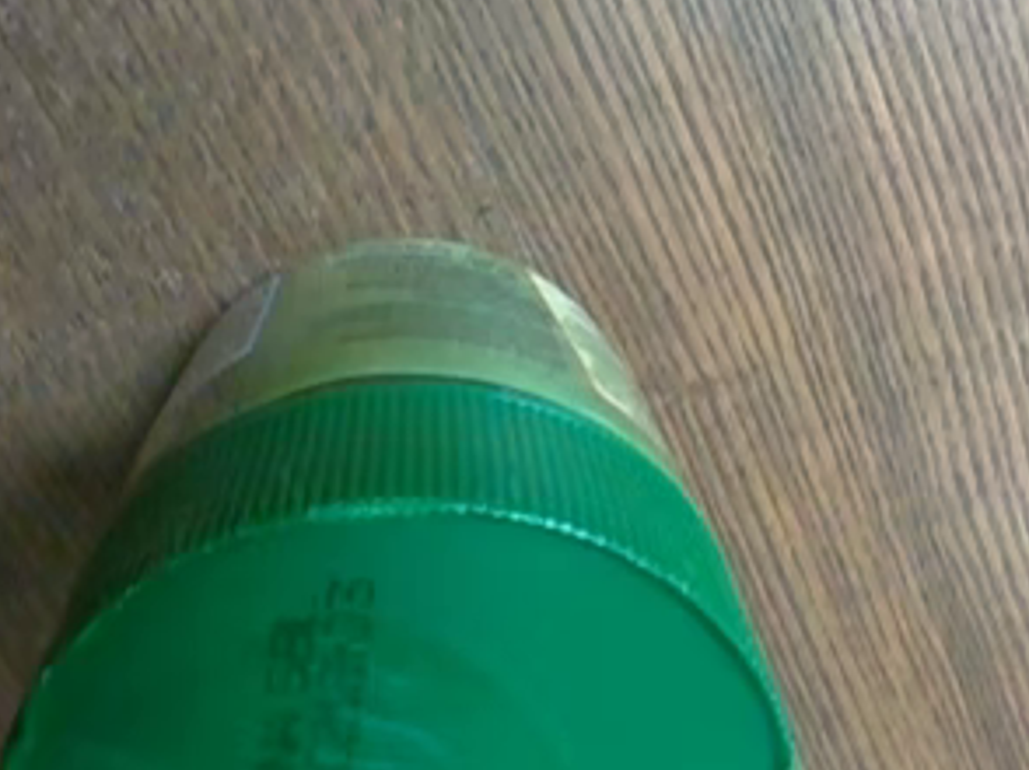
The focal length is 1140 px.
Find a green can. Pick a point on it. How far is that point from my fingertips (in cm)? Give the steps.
Where the fingertips would meet: at (558, 756), depth ~ 9.5 cm
Green can: at (404, 747), depth ~ 8.9 cm
Forward = object depth - fingertip depth = 8.9 - 9.5 = -0.6 cm
Right of the fingertips ~ -1.2 cm
Down from the fingertips ~ -0.3 cm
Total distance = sqrt(forward**2 + right**2 + down**2) = sqrt((-0.6)**2 + (-1.2)**2 + (-0.3)**2) = 1.4 cm
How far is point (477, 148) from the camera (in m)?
0.159
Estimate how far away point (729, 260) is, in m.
0.168
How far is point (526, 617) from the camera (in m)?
0.087
